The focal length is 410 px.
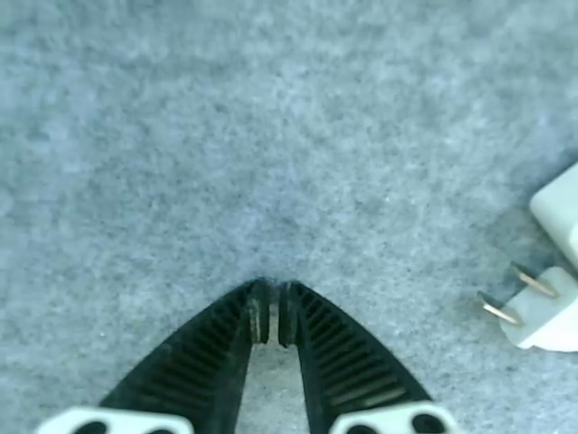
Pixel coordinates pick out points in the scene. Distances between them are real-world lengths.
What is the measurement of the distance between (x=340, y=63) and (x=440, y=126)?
0.095 feet

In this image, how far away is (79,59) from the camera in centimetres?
9.5

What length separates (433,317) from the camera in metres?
0.12

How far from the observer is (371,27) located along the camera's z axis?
92 mm

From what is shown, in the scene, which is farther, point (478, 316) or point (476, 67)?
point (478, 316)

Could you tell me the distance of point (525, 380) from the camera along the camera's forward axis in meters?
0.14

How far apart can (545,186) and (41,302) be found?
14.4 cm

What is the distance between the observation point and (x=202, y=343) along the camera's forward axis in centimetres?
9.6

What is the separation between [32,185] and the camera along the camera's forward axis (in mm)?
107

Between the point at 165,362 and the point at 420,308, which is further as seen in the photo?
the point at 420,308

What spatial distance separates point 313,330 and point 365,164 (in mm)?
44

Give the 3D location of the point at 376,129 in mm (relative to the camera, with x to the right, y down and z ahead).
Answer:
(19, -22, 101)

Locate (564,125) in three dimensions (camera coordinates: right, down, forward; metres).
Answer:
(0.065, -0.023, 0.101)

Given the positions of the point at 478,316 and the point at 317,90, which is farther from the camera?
the point at 478,316

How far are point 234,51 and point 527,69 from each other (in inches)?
2.69

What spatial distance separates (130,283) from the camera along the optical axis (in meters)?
0.12

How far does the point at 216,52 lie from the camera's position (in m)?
0.09

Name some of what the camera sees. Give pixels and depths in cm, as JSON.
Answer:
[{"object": "loose two-prong plug", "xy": [542, 316], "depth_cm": 11.3}]
